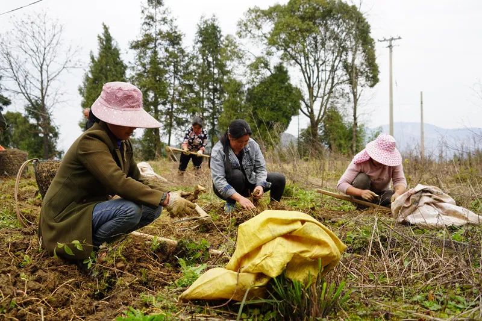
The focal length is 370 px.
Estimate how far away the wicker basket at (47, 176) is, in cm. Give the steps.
Endpoints: (60, 160), (41, 198)
Physical span ≈ 42.7 cm
Span in pixels = sqrt((60 - 41)^2 + (198 - 160)^2) = 42 px
Depth = focal length * physical span / span in pixels = 370 * 42.7 / 42 = 376.2 cm
